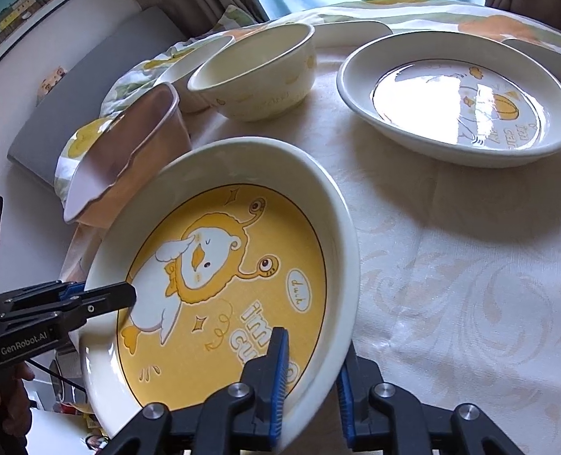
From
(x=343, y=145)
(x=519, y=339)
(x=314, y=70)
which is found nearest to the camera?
(x=519, y=339)

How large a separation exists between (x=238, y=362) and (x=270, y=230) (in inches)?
2.77

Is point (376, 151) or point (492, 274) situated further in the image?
point (376, 151)

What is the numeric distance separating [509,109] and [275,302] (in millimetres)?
205

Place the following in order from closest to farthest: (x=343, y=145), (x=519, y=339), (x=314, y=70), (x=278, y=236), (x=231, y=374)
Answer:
(x=519, y=339)
(x=231, y=374)
(x=278, y=236)
(x=343, y=145)
(x=314, y=70)

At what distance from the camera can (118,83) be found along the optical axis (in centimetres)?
91.6

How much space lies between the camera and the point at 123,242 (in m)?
0.190

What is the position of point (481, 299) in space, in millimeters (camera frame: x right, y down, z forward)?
(87, 29, 96)

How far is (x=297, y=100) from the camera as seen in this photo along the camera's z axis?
0.209 m

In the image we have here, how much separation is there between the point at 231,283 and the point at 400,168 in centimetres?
11.3

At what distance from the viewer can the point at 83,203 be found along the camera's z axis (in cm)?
22.8

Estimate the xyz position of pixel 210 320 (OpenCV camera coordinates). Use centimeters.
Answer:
(-3.8, 4.8, 14.0)

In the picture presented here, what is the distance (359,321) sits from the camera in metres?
0.114

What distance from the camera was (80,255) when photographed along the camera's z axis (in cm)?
24.9

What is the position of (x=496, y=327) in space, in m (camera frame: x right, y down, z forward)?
(0.092, 0.040, 0.087)

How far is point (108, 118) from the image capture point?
805mm

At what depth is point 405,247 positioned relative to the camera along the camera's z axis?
0.404ft

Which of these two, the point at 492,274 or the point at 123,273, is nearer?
the point at 492,274

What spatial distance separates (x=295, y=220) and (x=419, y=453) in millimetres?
119

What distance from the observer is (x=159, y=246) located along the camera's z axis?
185 mm

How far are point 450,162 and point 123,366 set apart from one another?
0.240m

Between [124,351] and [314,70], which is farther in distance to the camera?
[314,70]

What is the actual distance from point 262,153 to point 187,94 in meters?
0.178
